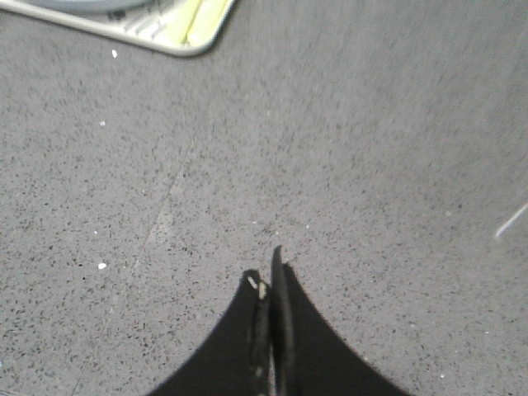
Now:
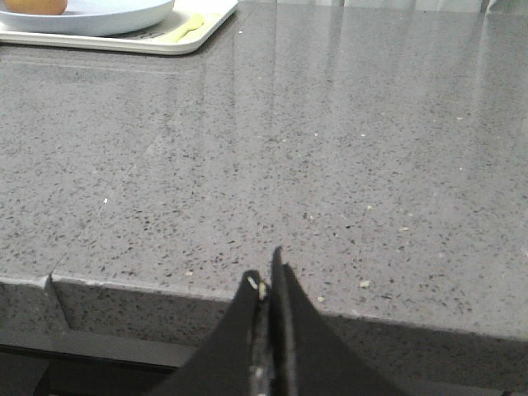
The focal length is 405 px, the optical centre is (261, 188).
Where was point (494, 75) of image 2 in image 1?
[507, 133]
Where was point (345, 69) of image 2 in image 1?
[358, 103]
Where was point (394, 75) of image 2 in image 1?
[406, 121]
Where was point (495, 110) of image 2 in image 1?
[486, 201]
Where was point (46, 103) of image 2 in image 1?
[52, 139]
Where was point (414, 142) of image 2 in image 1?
[395, 247]
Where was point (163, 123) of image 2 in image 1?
[166, 188]
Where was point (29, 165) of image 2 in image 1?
[42, 247]
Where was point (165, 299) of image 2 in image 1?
out of view
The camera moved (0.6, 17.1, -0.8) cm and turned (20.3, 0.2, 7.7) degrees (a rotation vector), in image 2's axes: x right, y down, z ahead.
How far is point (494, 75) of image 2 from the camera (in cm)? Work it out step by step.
Match in image 1: (507, 133)
Lens distortion: small
With the camera's turn undone = (507, 133) rotated by (-20.3, -0.2, -7.7) degrees = (505, 245)
Shift in y = 245 - 75 = 170 px
Pixels from centre = 245 - 188 = 57 px
Depth = (focal length * move down - pixels from centre * move ahead) / shift = (405 * 17.1 - 57 * (-0.8)) / 170 = (6925.5 - (-45.6)) / 170 = 6971.1 / 170 = 41.0 cm
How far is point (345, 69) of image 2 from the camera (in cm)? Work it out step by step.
Match in image 1: (358, 103)
Lens distortion: small
With the camera's turn undone = (358, 103) rotated by (-20.3, -0.2, -7.7) degrees = (353, 236)
Shift in y = 236 - 69 = 167 px
Pixels from centre = 236 - 188 = 48 px
Depth = (focal length * move down - pixels from centre * move ahead) / shift = (405 * 17.1 - 48 * (-0.8)) / 167 = (6925.5 - (-38.4)) / 167 = 6963.9 / 167 = 41.7 cm
